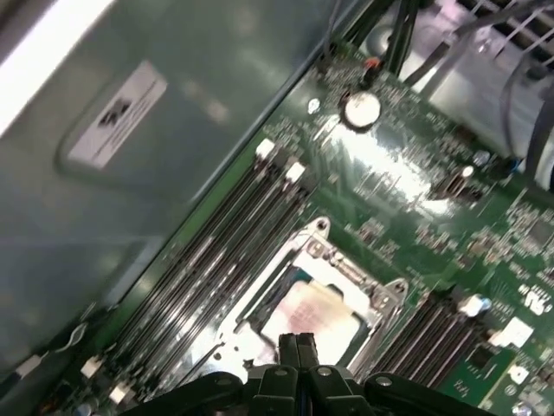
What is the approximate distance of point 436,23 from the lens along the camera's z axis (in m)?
0.221

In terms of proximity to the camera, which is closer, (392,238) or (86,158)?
(86,158)

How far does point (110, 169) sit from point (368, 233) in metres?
0.141

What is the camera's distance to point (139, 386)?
0.612 feet

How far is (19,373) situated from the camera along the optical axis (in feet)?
0.491

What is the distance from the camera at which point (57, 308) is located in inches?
5.58

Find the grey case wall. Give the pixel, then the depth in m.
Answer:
[131,173], 0.115 m

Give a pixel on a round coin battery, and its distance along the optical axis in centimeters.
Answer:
(361, 107), 19.5 centimeters

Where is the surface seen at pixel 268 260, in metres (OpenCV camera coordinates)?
(-0.004, 0.027, 0.195)

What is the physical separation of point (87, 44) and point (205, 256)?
0.143m

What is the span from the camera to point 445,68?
0.217 metres

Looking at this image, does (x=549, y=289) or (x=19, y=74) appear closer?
(x=19, y=74)

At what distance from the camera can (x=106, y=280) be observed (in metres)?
0.169

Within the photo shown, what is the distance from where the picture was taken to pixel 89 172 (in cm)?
9.5

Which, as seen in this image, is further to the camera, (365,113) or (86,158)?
(365,113)

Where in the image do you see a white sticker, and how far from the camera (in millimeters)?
[117, 113], 87 millimeters

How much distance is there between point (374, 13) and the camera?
220 mm

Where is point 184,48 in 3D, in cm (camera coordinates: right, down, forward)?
(-2.5, -4.5, 9.3)

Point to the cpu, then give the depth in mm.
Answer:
(316,313), 186 mm

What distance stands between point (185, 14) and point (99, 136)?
0.037 m

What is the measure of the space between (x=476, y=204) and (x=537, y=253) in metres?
0.043
